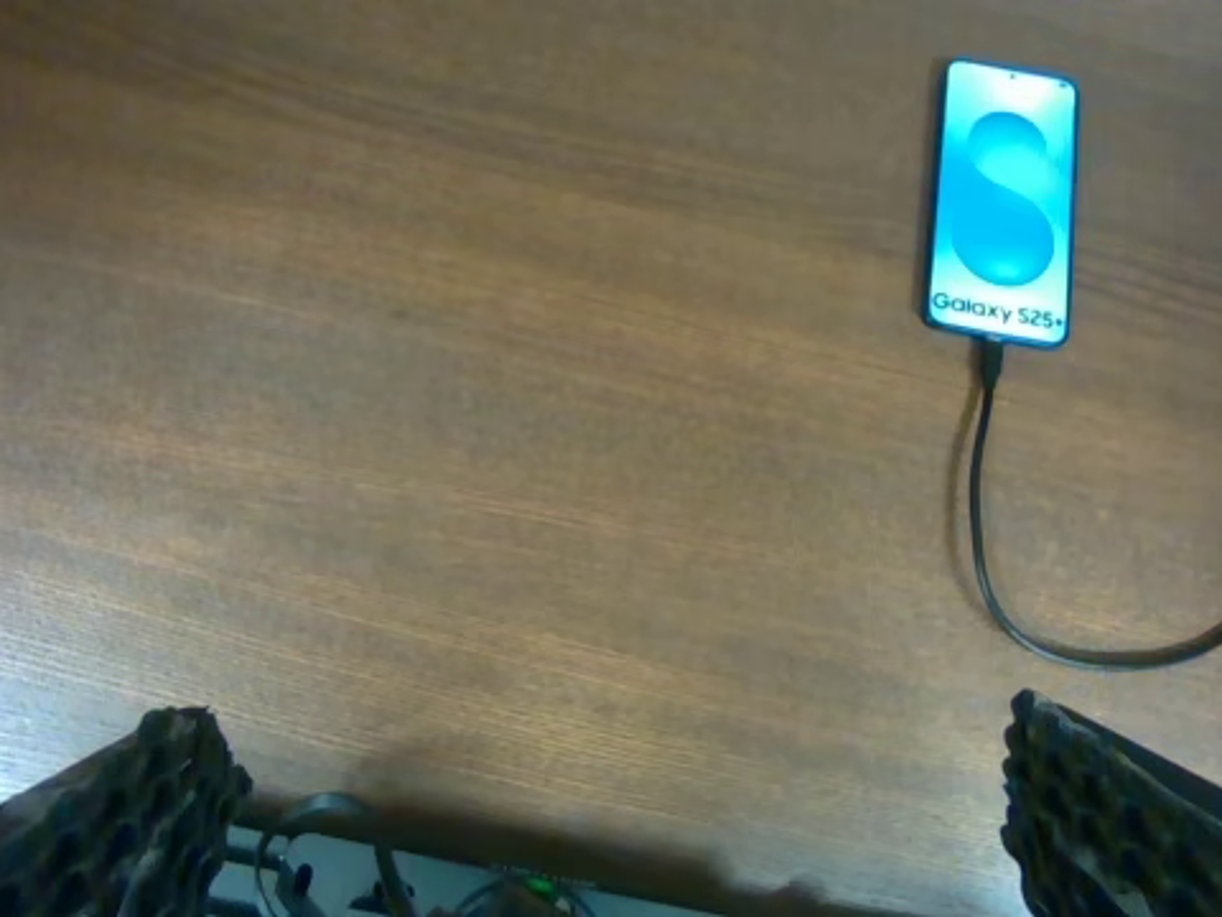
gripper opening for the phone at (1009,126): 7.3cm
